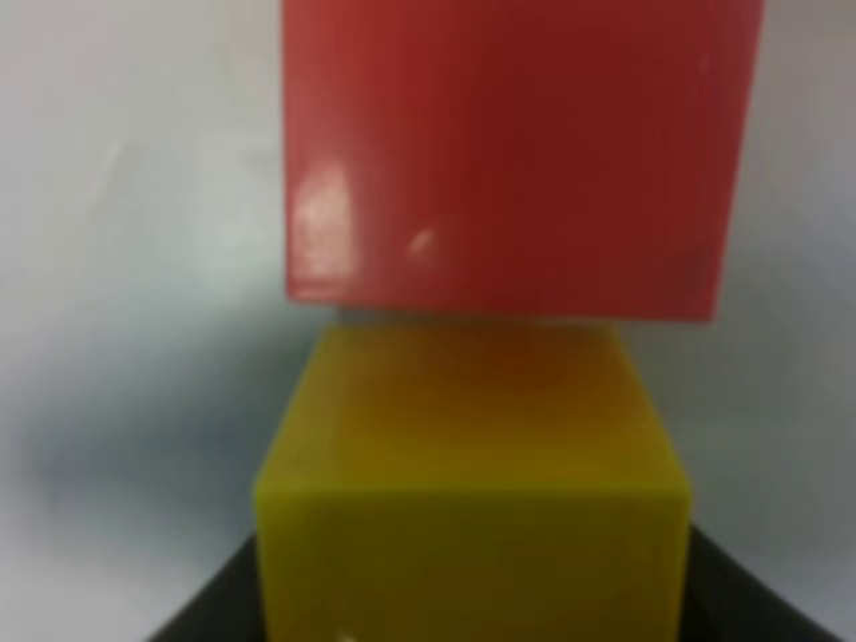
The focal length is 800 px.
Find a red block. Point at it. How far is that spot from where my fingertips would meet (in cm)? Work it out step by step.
Where the fingertips would meet: at (456, 532), depth ≈ 12.0 cm
Red block: at (510, 157), depth ≈ 7.4 cm
Ahead = object depth - fingertip depth = 7.4 - 12.0 = -4.6 cm
Right of the fingertips ≈ 0.3 cm
Down from the fingertips ≈ -4.6 cm
Straight-line distance = sqrt(ahead^2 + right^2 + down^2) = sqrt((-4.6)^2 + 0.3^2 + (-4.6)^2) = 6.5 cm
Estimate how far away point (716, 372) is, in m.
0.12
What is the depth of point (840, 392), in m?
0.12
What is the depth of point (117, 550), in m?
0.10
